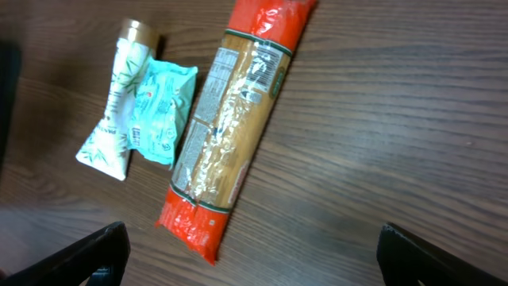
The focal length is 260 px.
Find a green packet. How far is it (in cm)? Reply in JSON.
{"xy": [164, 94], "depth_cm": 31.8}
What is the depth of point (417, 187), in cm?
22.7
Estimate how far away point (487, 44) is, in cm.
21.6
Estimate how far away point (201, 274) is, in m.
0.307
